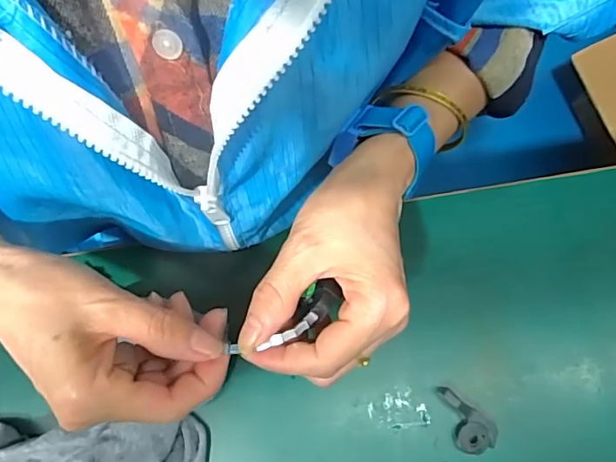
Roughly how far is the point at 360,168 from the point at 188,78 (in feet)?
0.280

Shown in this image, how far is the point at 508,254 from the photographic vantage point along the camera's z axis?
1.192 feet

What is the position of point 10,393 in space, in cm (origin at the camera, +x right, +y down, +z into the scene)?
(-20.1, 11.1, 32.5)

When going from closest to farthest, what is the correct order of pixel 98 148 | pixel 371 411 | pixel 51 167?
pixel 98 148 < pixel 51 167 < pixel 371 411

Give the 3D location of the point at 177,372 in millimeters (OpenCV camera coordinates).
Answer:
(-59, 65, 221)

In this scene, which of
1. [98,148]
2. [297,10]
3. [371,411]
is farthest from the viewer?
[371,411]

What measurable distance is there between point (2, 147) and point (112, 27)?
7.1 centimetres

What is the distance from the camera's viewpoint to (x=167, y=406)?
0.199 meters

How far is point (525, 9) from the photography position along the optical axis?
0.292 metres

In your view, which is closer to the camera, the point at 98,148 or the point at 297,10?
the point at 297,10

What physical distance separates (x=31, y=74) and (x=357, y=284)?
143 millimetres

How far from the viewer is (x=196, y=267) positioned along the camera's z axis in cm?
36.4

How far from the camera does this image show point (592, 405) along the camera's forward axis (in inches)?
12.63

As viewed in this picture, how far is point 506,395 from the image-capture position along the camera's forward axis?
1.057 feet

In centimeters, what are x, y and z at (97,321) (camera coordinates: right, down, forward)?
(-8.7, 3.8, 20.3)

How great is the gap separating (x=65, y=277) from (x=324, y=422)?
19.3 cm

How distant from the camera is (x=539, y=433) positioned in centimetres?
31.2

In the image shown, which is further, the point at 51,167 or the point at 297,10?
the point at 51,167

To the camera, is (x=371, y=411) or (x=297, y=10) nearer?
(x=297, y=10)

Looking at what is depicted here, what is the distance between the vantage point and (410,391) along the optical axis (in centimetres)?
32.3

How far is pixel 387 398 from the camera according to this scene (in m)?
0.321

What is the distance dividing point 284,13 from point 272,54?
0.043 feet

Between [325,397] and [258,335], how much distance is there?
0.131 metres
